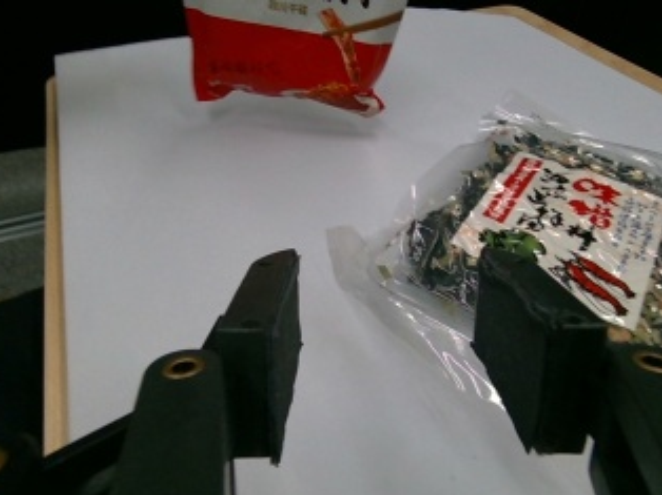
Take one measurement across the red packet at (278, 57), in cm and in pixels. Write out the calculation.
Actual size ≈ 13.8 cm
Endpoints: (192, 57), (386, 57)
Apparent size = 386 − 192 = 194 px
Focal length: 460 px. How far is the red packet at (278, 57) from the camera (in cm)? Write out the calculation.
Depth = focal length × actual size ÷ apparent size = 460 × 13.8 ÷ 194 = 32.7 cm
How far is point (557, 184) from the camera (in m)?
0.29
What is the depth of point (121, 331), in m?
0.23
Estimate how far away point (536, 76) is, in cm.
43.8
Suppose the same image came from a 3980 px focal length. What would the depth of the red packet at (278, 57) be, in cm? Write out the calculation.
Depth = focal length × actual size ÷ apparent size = 3980 × 13.8 ÷ 194 = 283.1 cm
